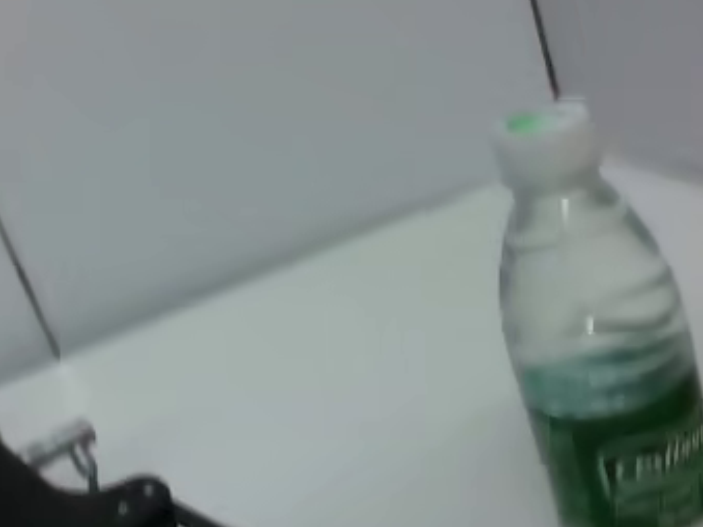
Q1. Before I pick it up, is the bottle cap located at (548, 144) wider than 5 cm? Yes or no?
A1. no

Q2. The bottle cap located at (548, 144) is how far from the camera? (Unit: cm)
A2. It's roughly 38.8 cm from the lens.

